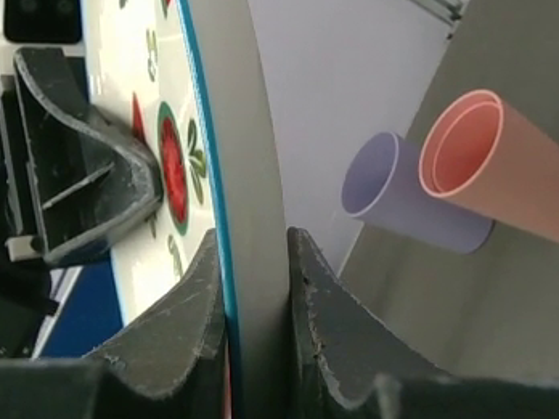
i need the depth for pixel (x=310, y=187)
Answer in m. The depth is 0.861 m.
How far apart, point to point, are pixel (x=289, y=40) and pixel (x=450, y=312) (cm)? About 40.9 cm, straight-line.
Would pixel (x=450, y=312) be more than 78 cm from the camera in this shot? nope
